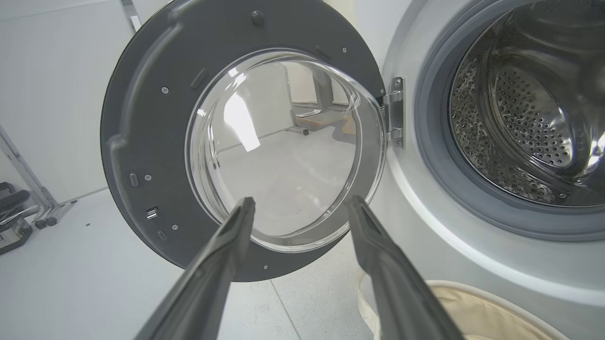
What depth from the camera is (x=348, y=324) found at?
55.2cm

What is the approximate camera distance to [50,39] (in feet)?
3.639

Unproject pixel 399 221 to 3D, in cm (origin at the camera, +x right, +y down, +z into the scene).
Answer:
(23.8, 12.7, 54.8)

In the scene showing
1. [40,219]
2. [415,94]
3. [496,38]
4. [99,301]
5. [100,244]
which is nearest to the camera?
[415,94]

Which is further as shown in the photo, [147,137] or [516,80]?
[516,80]

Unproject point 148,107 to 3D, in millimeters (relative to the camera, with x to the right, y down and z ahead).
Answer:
(-167, -66, 255)

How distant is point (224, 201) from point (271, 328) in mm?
452

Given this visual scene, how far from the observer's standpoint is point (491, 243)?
0.376 m

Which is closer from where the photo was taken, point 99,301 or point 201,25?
point 201,25

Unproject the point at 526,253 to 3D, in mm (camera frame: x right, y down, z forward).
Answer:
(338, 128, 329)

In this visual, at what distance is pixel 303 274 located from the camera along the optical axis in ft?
2.336

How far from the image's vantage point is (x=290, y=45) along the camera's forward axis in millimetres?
312

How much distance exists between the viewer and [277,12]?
0.291 meters

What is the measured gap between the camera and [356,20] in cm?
44.7

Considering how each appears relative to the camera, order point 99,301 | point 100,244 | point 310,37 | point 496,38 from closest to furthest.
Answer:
point 310,37 → point 496,38 → point 99,301 → point 100,244

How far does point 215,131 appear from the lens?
29.8 centimetres

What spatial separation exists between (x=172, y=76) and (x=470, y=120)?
2.154 ft

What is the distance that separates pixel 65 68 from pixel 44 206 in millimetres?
903

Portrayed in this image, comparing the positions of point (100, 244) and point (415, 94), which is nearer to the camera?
point (415, 94)

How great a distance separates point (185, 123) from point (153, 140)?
0.039 meters

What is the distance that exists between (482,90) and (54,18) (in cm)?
183.9

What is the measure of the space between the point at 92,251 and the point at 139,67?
123.9 cm

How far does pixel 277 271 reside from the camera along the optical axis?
418mm
